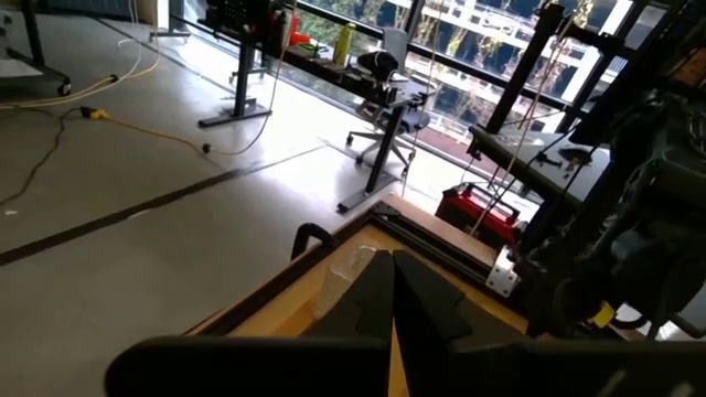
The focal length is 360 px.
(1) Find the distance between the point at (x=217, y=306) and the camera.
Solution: 59.8 inches from the camera.
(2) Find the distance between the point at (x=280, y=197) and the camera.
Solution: 91.4 inches from the camera.
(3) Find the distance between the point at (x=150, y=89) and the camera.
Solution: 121.6 inches from the camera.
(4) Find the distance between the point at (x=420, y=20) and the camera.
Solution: 127.7 inches from the camera.
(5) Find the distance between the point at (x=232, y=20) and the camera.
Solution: 86.1 inches from the camera.
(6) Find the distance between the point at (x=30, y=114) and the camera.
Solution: 90.0 inches from the camera.
